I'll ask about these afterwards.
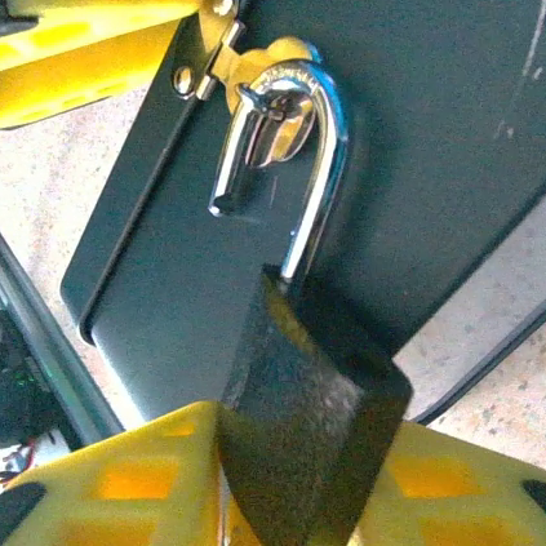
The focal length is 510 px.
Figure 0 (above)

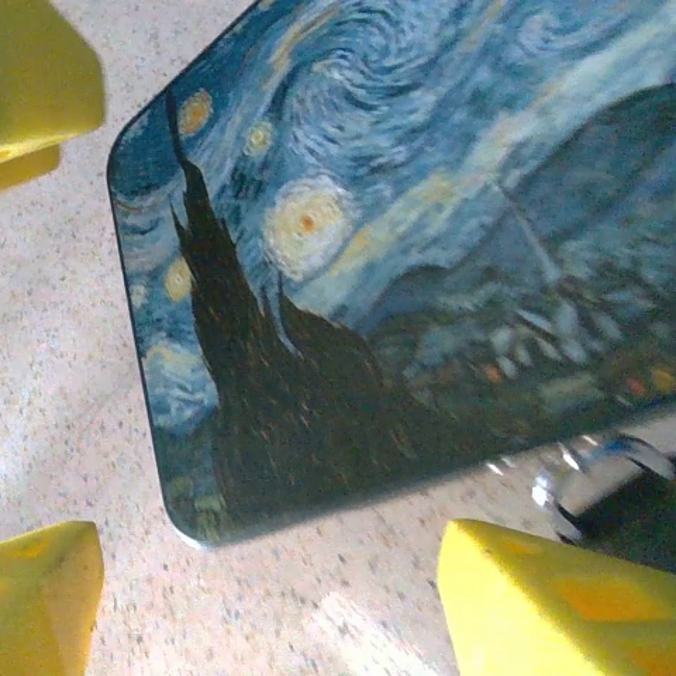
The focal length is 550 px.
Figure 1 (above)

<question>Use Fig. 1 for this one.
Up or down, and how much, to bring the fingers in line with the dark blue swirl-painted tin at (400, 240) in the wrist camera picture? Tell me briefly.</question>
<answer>Moving 43 mm up aligns it.</answer>
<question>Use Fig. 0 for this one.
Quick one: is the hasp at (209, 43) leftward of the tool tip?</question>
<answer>Yes.</answer>
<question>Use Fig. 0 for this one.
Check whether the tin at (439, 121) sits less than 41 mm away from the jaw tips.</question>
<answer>No.</answer>
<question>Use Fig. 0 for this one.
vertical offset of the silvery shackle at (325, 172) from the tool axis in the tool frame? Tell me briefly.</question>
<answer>49 mm up in the tool frame.</answer>
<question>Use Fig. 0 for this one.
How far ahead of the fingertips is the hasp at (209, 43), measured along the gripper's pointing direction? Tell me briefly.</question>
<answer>About 32 mm, forward only.</answer>
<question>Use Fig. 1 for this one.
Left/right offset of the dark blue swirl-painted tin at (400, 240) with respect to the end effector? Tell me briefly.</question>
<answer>For the dark blue swirl-painted tin at (400, 240): 26 mm right.</answer>
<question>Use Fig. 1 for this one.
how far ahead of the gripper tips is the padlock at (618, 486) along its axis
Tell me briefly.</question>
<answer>That'd be 26 mm.</answer>
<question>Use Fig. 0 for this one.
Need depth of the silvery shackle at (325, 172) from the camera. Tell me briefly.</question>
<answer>73 mm from the camera.</answer>
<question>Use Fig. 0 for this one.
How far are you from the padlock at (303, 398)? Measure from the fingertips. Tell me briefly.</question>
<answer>It's 36 mm.</answer>
